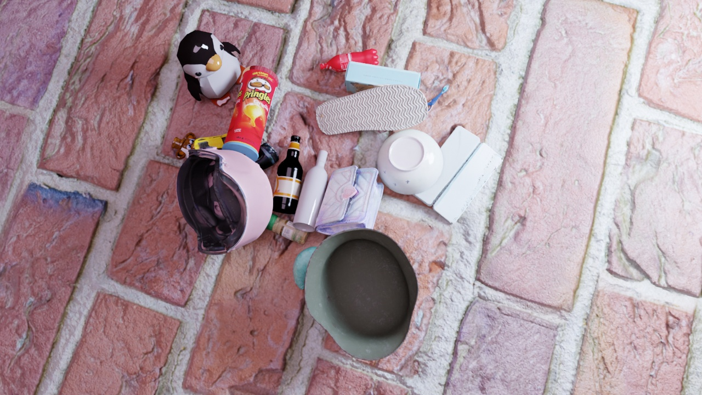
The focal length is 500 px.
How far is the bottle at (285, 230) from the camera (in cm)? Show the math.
Opposite edges: (269, 220), (306, 239)
Physical size ≈ 9.5 cm
Size in pixels = √((306 - 269)² + (239 - 220)²) = 42 px
Depth = focal length × physical size / size in pixels = 500 × 9.5 / 42 = 113.1 cm
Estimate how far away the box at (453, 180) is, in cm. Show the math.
Opposite edges: (479, 137), (427, 205)
Physical size ≈ 19.6 cm
Size in pixels = √((479 - 427)² + (205 - 137)²) = 86 px
Depth = focal length × physical size / size in pixels = 500 × 19.6 / 86 = 114.0 cm
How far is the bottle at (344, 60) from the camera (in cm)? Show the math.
Opposite edges: (319, 66), (378, 55)
Physical size ≈ 14.4 cm
Size in pixels = √((378 - 319)² + (66 - 55)²) = 60 px
Depth = focal length × physical size / size in pixels = 500 × 14.4 / 60 = 120.0 cm
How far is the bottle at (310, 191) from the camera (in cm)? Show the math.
Opposite edges: (323, 150), (301, 230)
Physical size ≈ 19.1 cm
Size in pixels = √((323 - 301)² + (230 - 150)²) = 83 px
Depth = focal length × physical size / size in pixels = 500 × 19.1 / 83 = 115.1 cm
